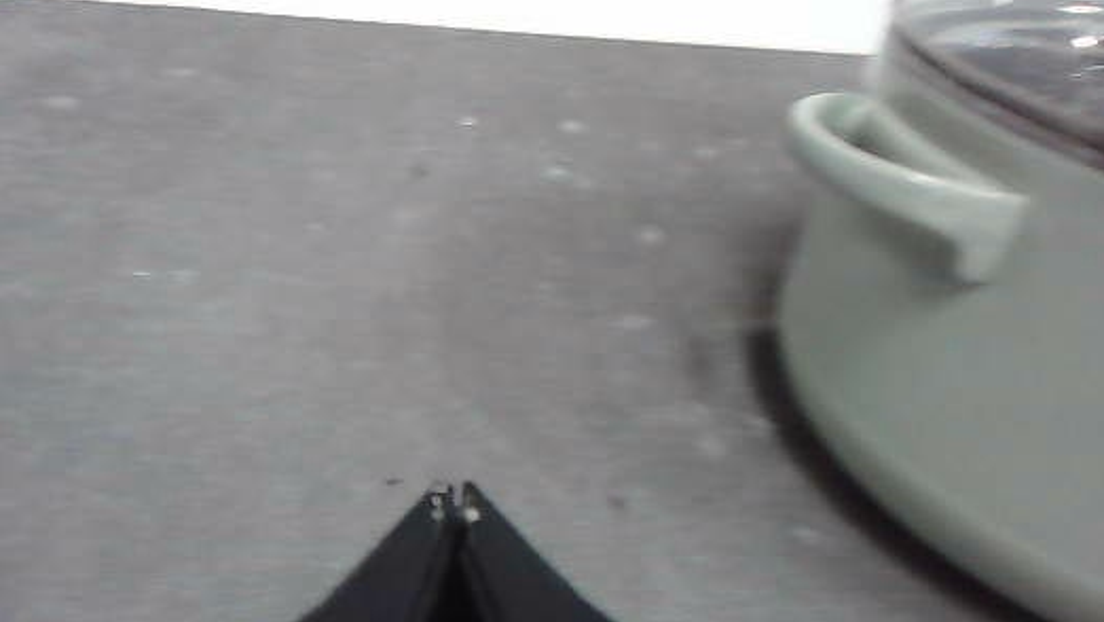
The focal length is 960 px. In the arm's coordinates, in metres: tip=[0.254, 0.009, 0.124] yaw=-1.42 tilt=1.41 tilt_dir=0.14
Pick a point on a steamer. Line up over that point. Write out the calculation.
Steamer: pixel (967, 343)
Going straight down, the gripper lands: below the image
Gap right in the image ~ 0.136 m
Gap up in the image ~ 0.112 m
Image right, in the arm's axes = (cos(yaw), sin(yaw)) = (cos(-1.42), sin(-1.42)) = (0.150, -0.989)
Image up, in the arm's axes = (-sin(yaw), cos(yaw)) = (0.989, 0.150)
Move = gap right * image right + gap up * image up = 0.136 * (0.150, -0.989) + 0.112 * (0.989, 0.150) = (0.131, -0.118) m
Target = tip + move = (0.254, 0.009) + (0.131, -0.118) = (0.385, -0.109) m
Distance to move = sqrt(0.131**2 + (-0.118)**2) = 0.176 m
Already lined up (within 0.02 m)? 0.176 >= 0.02, so no
